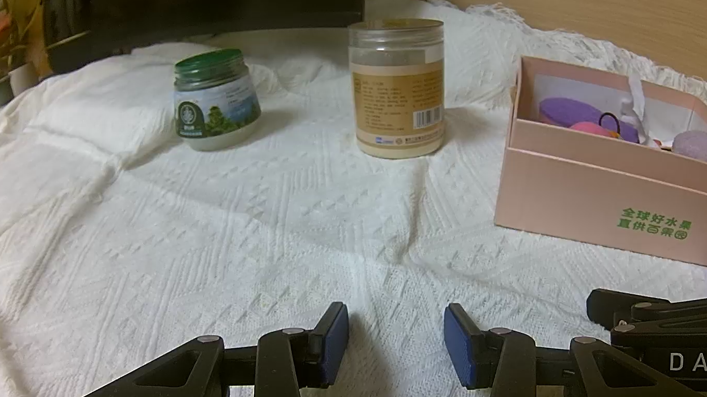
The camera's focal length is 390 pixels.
- The amber label — how wide is it in reality? [centimetres]
- 6.6 cm
- So which is further, the pink cardboard box or the green-lidded jar at pixel 215,98?
- the green-lidded jar
- what's the real distance the green-lidded jar at pixel 215,98 to the amber label at pixel 399,103
[centimetres]
- 15.6 cm
